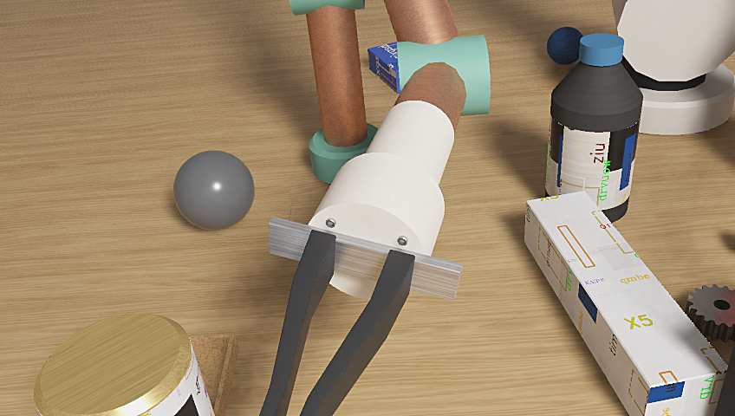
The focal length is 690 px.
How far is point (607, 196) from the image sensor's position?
52.5cm

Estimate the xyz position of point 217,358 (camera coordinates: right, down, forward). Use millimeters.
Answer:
(-99, 99, 454)

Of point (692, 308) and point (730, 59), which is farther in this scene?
point (730, 59)

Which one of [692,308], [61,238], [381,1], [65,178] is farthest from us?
[381,1]

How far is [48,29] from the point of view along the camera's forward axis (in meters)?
1.108

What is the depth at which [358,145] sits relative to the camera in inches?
24.15

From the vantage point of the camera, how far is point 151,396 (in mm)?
276

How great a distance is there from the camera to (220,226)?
562mm

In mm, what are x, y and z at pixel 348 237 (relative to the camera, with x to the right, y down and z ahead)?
(-9, 14, 315)

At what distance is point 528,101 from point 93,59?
2.014ft

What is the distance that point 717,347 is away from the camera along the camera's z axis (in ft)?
1.398

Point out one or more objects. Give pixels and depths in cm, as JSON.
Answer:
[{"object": "bottle", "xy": [595, 127], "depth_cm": 49.4}]

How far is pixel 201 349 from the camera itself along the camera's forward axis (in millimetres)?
461

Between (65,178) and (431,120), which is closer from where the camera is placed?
(431,120)

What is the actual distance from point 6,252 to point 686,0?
616 mm

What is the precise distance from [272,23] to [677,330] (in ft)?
2.592

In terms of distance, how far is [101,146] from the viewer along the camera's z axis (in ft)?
2.423

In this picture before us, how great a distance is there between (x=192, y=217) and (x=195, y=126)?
0.232 m
